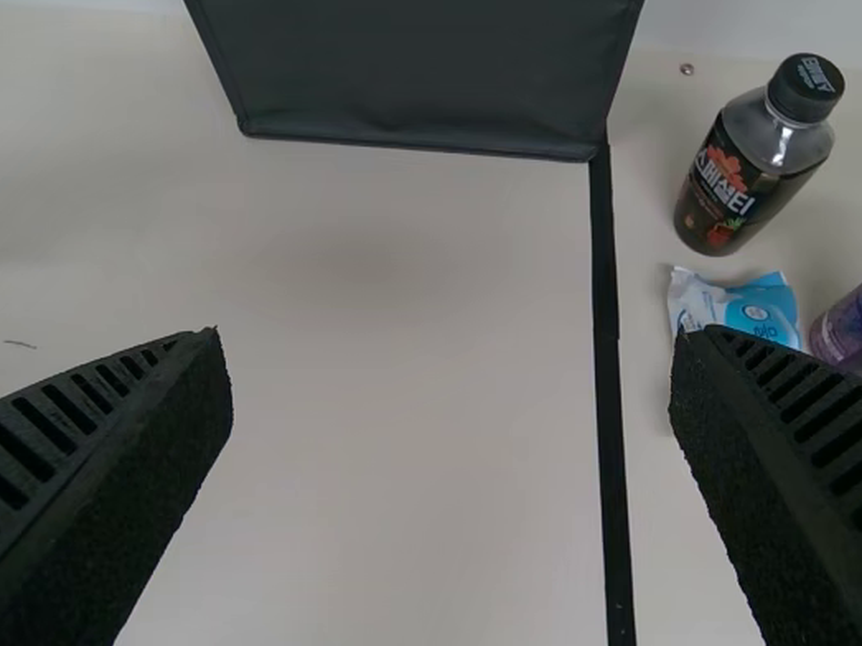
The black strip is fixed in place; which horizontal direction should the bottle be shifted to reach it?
left
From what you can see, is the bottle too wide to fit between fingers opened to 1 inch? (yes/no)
yes
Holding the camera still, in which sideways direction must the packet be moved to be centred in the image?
left
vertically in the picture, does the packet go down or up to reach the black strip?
down
